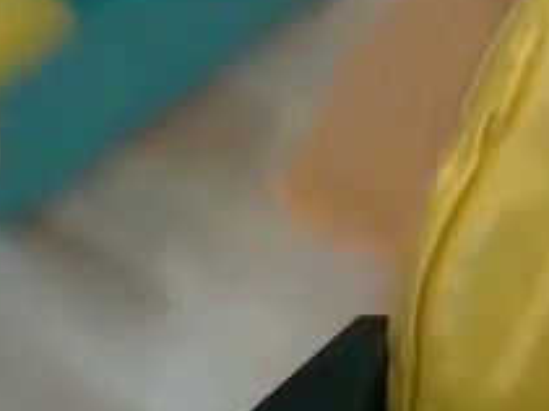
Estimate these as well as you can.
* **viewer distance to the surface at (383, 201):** 0.321 m.
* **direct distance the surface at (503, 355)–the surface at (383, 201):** 0.243 m.
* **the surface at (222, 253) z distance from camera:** 0.348 m.
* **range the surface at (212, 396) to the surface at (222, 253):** 0.057 m.
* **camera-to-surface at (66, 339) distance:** 0.368 m.
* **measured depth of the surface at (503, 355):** 0.080 m.
